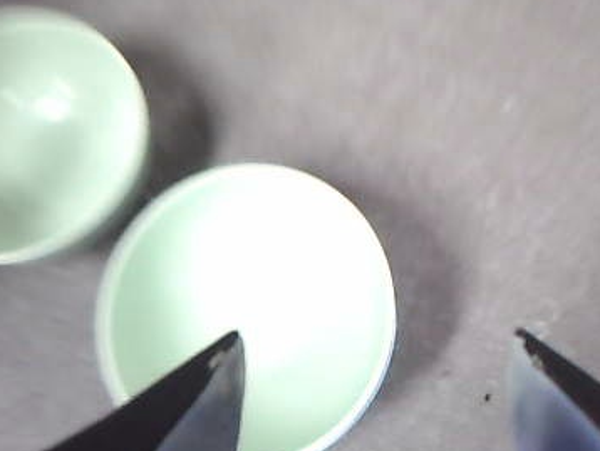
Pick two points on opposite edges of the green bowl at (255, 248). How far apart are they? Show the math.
Actual span ~ 14.0 cm
Edges: (125, 235), (378, 386)
Span in pixels = sqrt((378 - 125)**2 + (386 - 235)**2) = 295 px
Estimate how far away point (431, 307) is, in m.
0.406
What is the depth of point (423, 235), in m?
0.418
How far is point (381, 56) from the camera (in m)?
0.454
